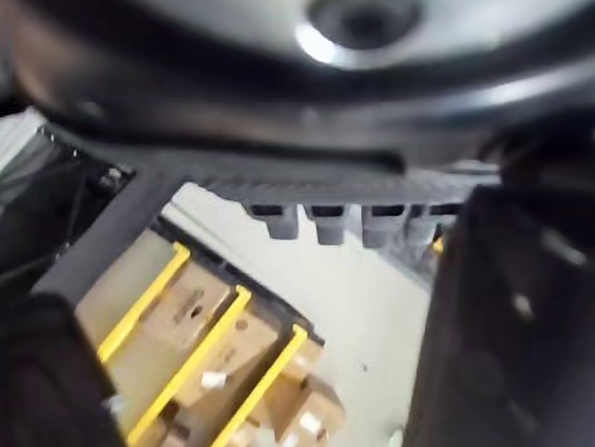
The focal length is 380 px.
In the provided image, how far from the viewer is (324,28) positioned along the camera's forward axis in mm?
45

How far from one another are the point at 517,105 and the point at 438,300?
0.031 meters

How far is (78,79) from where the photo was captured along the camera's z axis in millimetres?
51

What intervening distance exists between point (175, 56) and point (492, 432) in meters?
0.063

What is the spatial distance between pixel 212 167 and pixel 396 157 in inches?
1.09

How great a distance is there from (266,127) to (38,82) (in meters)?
0.027

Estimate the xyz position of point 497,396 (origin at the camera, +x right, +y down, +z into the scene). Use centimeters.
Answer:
(2.8, 2.4, 4.7)

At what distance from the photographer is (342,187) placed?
0.069 metres

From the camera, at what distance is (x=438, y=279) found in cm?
6.1

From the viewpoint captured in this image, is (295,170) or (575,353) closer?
(575,353)

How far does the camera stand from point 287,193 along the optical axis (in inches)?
3.08

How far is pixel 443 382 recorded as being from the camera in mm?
55

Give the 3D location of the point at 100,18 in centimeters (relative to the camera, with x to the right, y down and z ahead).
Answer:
(-2.1, -2.2, 4.8)

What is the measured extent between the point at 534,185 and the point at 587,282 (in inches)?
0.56

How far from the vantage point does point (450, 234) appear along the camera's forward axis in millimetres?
58

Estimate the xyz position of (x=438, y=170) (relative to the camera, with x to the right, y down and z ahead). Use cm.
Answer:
(2.1, -0.8, 5.5)

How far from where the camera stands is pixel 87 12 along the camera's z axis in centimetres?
4.8

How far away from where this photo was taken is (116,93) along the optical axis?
5.1 cm
